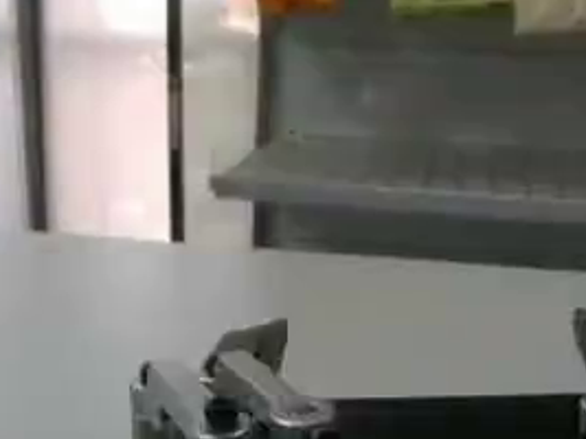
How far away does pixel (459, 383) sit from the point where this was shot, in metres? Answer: Around 0.439 m.
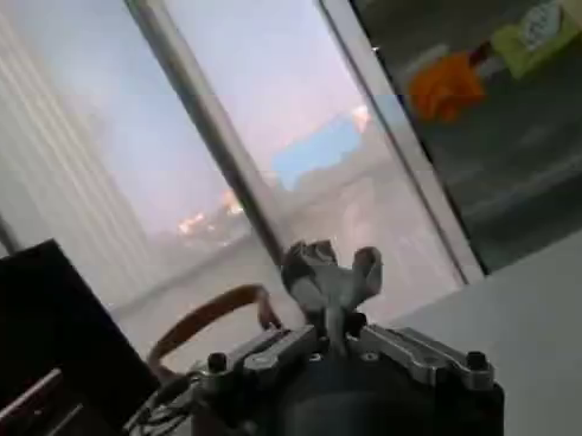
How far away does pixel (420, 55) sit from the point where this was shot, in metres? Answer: Around 1.435 m.
